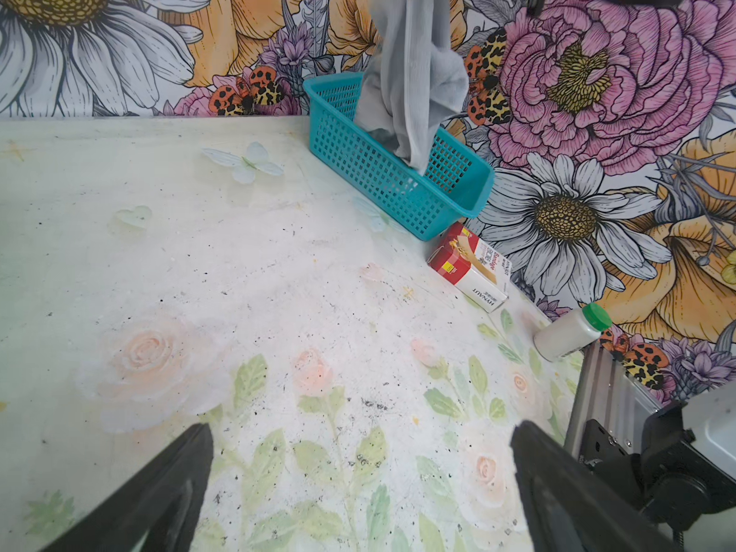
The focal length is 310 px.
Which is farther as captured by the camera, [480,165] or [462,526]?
[480,165]

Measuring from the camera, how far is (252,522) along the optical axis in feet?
0.795

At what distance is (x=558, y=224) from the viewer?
2.025ft

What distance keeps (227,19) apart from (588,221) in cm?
69.4

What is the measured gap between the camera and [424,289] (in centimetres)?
49.5

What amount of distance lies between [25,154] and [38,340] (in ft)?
0.722

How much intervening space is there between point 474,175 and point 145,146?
1.925 ft

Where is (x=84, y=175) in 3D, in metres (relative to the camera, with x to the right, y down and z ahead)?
(-0.323, -0.107, 0.345)

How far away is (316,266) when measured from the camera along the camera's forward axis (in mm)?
421

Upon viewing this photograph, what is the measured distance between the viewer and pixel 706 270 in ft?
1.674

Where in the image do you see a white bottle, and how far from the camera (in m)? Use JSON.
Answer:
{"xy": [570, 333], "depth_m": 0.489}

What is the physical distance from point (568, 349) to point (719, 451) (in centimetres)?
22.3

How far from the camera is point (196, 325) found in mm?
306

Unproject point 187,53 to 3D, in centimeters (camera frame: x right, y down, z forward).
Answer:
(-27.0, -31.2, 44.9)

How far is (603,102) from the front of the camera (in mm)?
517

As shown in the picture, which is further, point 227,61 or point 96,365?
point 227,61

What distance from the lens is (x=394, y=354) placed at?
1.294ft

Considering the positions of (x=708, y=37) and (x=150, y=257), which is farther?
(x=708, y=37)
